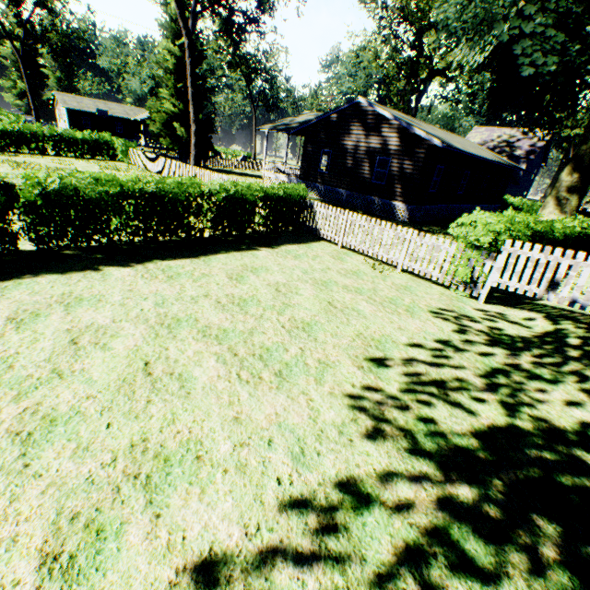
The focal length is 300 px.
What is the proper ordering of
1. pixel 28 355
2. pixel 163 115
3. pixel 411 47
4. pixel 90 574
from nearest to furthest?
pixel 90 574, pixel 28 355, pixel 163 115, pixel 411 47

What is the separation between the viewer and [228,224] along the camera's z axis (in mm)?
9812

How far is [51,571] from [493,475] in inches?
168

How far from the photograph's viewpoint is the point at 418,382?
15.5ft

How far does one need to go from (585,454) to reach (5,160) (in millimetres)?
29033

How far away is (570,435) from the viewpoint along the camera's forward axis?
13.5ft

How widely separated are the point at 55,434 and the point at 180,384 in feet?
4.36

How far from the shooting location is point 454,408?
428 cm

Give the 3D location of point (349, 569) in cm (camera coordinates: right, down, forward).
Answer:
(45, 226, 243)

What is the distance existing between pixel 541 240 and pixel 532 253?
368cm

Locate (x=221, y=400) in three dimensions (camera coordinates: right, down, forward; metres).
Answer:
(-0.95, 1.37, 3.83)

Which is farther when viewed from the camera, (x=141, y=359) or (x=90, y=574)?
(x=141, y=359)

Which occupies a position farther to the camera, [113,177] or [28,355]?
[113,177]

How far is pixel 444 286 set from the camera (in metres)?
8.98

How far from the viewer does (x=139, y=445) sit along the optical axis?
3.13 m

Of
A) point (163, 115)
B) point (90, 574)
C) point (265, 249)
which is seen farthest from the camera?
point (163, 115)

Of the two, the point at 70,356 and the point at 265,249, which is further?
the point at 265,249

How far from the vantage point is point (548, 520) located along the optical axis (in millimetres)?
3016

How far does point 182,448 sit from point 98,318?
10.3 feet

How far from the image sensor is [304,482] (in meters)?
3.02

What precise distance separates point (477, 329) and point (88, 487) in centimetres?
726

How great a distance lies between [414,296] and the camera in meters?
7.92

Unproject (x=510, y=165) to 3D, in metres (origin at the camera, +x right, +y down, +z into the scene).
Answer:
(18.19, -10.94, 24.92)
